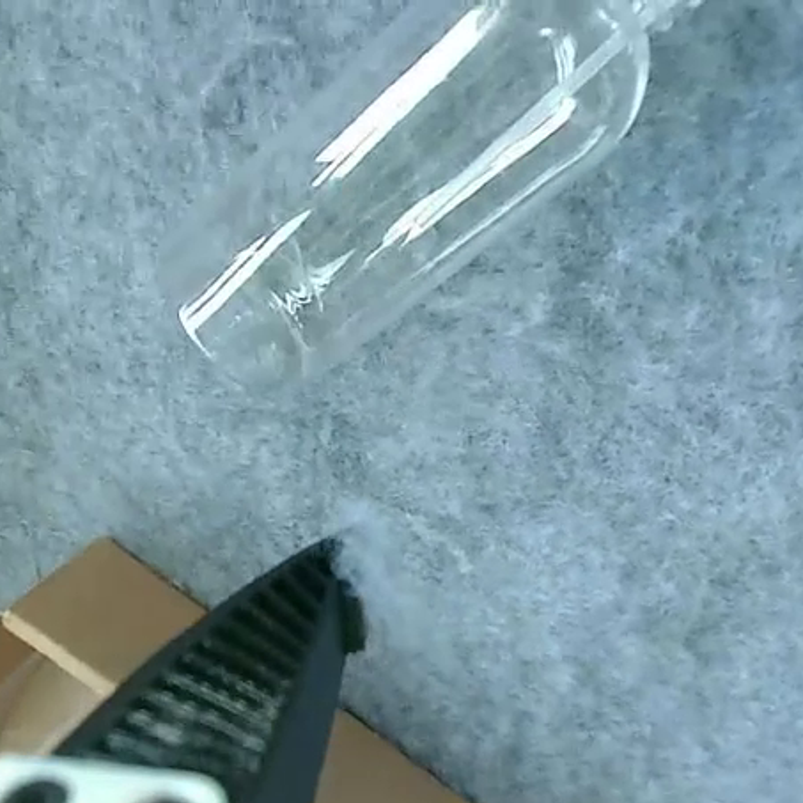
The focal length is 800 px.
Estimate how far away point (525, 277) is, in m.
0.173
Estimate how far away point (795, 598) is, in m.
0.184
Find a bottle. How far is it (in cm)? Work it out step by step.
Position in the image: (417, 169)
Endpoints: (357, 57), (497, 236)
Apparent size = √((497 - 357)² + (236 - 57)²) = 227 px
Physical size ≈ 4.7 cm
Distance from the camera = focal length × physical size / apparent size = 800 × 4.7 / 227 = 16.6 cm
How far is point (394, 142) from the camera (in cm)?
17.0
